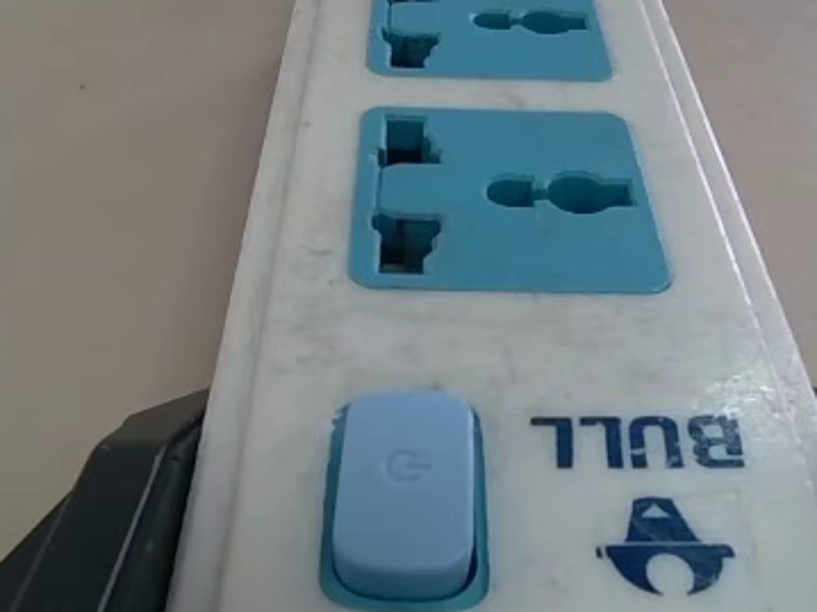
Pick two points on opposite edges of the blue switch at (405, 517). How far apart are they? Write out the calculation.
Actual size ~ 1.8 cm
Edge pixels: (405, 392), (405, 610)
Size in pixels = 610 - 392 = 218 px
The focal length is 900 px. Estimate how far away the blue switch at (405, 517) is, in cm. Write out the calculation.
Distance = focal length * actual size / size in pixels = 900 * 1.8 / 218 = 7.4 cm
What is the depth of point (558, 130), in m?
0.108
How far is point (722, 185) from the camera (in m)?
0.103
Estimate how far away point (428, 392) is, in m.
0.080
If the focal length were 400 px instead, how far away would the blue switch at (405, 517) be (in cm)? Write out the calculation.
Distance = focal length * actual size / size in pixels = 400 * 1.8 / 218 = 3.3 cm
